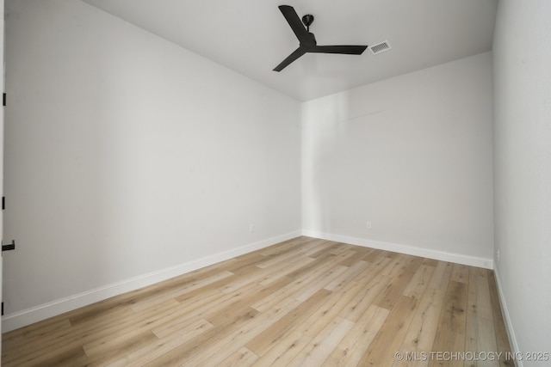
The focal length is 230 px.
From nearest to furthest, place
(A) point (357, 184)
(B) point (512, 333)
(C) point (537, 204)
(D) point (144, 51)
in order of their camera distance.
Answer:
(C) point (537, 204) < (B) point (512, 333) < (D) point (144, 51) < (A) point (357, 184)

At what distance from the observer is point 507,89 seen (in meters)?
1.70

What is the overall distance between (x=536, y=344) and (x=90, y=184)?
10.5 ft

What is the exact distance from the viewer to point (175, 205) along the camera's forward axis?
277cm

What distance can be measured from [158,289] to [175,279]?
23 centimetres

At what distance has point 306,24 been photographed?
2.35 metres

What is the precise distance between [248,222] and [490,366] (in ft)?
9.57

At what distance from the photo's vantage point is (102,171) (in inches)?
87.6

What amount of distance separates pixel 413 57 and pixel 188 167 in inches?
131

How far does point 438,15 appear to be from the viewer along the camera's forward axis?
2.30 m

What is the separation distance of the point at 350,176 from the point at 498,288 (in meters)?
2.39

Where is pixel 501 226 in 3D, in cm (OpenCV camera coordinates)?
(213, 41, 215)

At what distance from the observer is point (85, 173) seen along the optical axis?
84.0 inches

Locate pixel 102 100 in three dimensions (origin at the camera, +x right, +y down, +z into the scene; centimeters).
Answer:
(-169, -81, 223)

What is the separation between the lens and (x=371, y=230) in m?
3.93

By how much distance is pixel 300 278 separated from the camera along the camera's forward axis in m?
2.70

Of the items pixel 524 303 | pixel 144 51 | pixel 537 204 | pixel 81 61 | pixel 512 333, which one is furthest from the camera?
pixel 144 51

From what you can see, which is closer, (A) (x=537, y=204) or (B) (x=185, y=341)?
(A) (x=537, y=204)

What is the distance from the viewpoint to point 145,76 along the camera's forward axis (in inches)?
100

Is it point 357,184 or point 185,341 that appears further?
point 357,184

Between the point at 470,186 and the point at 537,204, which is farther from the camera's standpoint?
the point at 470,186

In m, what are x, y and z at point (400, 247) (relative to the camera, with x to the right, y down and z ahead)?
(1.99, 1.02, 3.61)

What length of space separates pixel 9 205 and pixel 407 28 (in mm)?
4081
